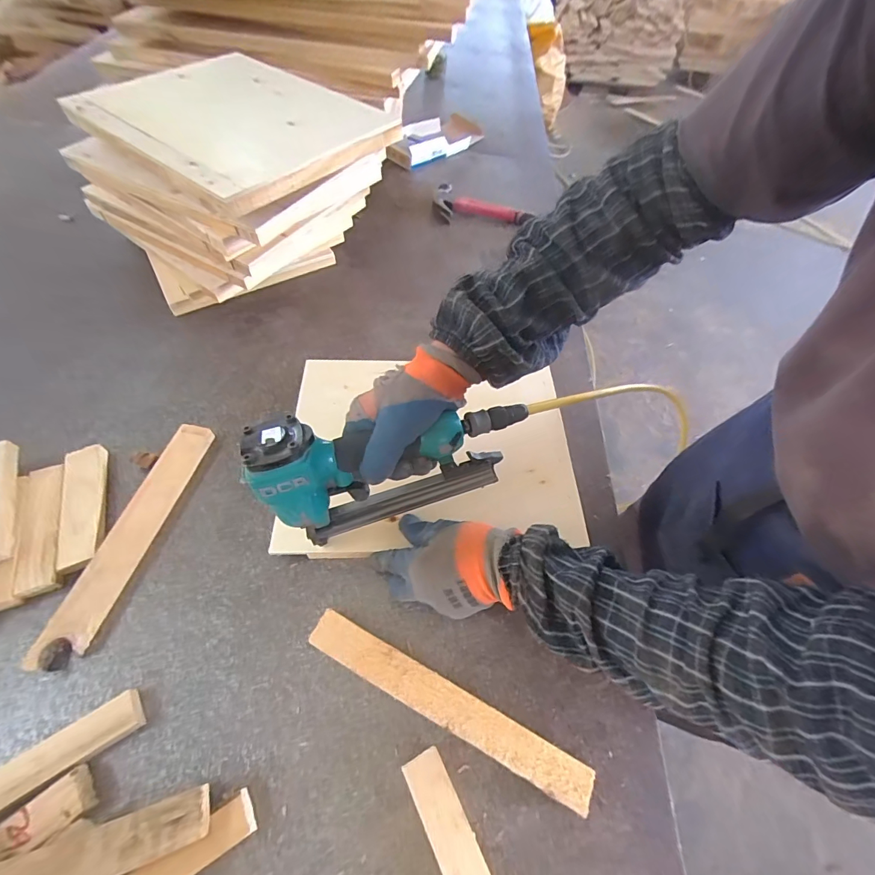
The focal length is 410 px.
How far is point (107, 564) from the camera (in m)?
0.467
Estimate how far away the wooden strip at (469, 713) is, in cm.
39.7
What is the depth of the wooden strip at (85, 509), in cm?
49.6
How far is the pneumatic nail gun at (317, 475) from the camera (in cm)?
40.9
